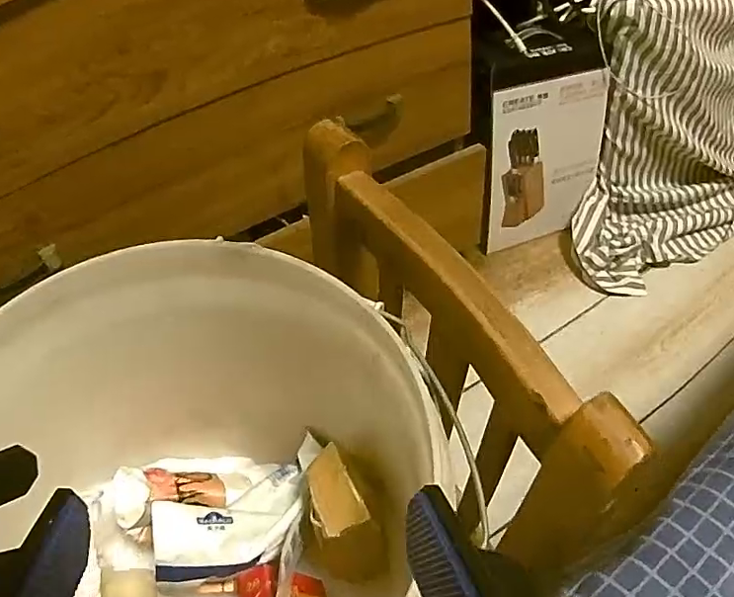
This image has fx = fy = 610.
Camera-to-surface at <633, 442> range?
Its depth is about 19.1 centimeters.
If I drew a straight line from the surface at <585, 102> to the surface at <125, 525>, how long would it be?
Just about 78.7 centimeters.
The surface at <9, 469> and the surface at <461, 305>: distance?
18.7 centimeters or so.
